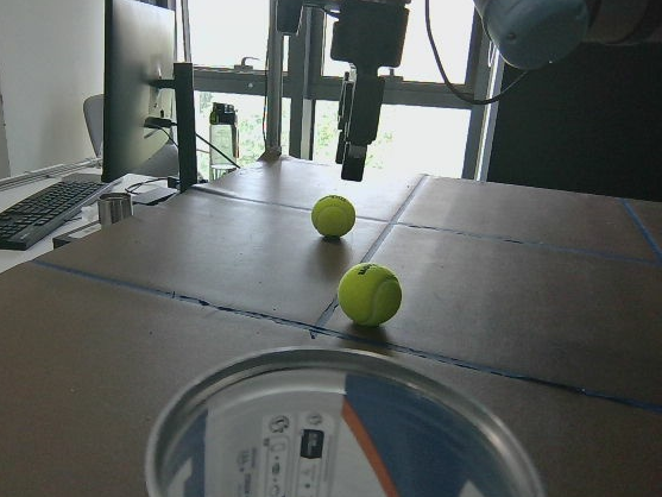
The breadth of the tennis ball at pixel 370,295 is about 6.5 centimeters.
